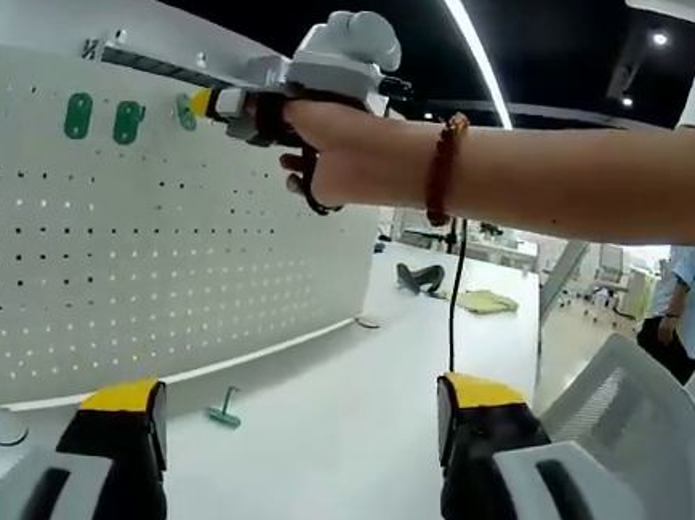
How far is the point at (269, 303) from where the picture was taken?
0.509 m

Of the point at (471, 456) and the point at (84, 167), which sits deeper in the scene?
the point at (84, 167)

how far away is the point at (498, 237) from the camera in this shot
3.800 m

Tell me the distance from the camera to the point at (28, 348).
0.217 m

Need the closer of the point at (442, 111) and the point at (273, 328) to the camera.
the point at (273, 328)

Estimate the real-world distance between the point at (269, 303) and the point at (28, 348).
0.352 m

